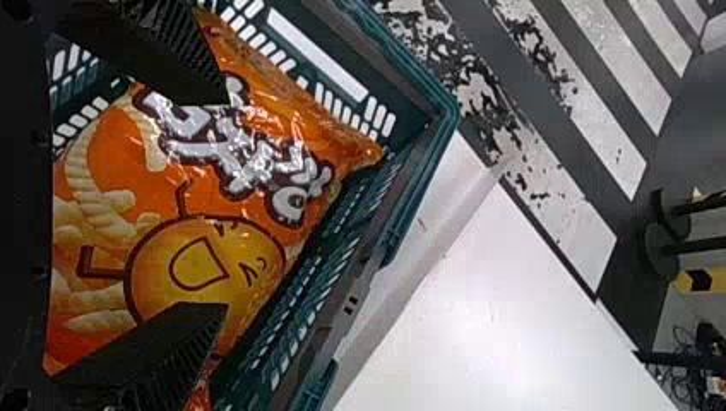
If you stretched a string from the point at <547, 173> straight to the point at <533, 213>, how long would it be?
Answer:
0.26m
Let me check the distance from the point at <654, 156> to the point at <432, 67>.
Answer:
1.78m
Of the point at <639, 206> and the point at <547, 173>, is the latter farther from the camera?
Answer:
no
What's the camera depth reading for the point at <533, 213>?
Answer:
1.67m
If I drew a straight line from the point at <618, 326> to the point at <639, 206>, how long would it be?
Answer:
0.79m
Which one's nearer, the point at <432, 67> or the point at <654, 156>?
Answer:
the point at <432, 67>
Distance of the point at <618, 326> from the lens?
Answer:
1.74m
Depth estimate for the point at <606, 257>, please.
Answer:
1.84m
